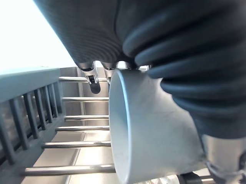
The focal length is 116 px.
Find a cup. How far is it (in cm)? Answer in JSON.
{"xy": [153, 133], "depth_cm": 7.3}
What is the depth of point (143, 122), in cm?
7.3
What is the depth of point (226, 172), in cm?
6.6
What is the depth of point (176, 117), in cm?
7.9
